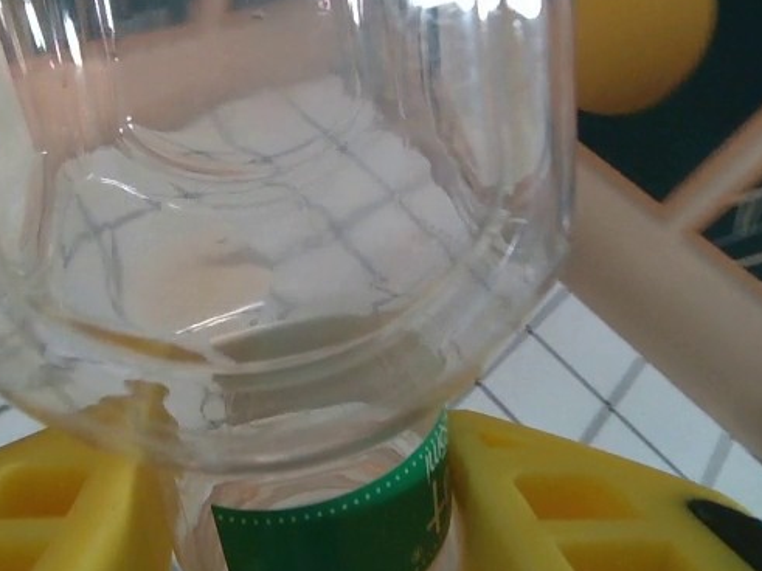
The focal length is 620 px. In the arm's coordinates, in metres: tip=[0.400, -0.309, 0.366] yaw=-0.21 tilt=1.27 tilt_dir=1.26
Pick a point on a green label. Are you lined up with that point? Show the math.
Green label: at (382, 531)
Spot straight below the gripper: below the image
Error right in the image ≈ 0.004 m
Error up in the image ≈ -0.019 m (as if seen from straight overhead; perspective puts the point's pixel above the landing spot)
Image right, in the arm's axes = (cos(yaw), sin(yaw)) = (cos(-0.21), sin(-0.21)) = (0.978, -0.208)
Image up, in the arm's axes = (-sin(yaw), cos(yaw)) = (0.208, 0.978)
Move = error right × image right + error up × image up = 0.004 × (0.978, -0.208) + (-0.019) × (0.208, 0.978) = (0.000, -0.019) m
Goal = tip + move = (0.400, -0.309) + (0.000, -0.019) = (0.400, -0.328) m
Length of the move = √(0.000² + (-0.019)²) = 0.019 m
Lined up (within 0.02 m)? 0.019 < 0.02, so yes
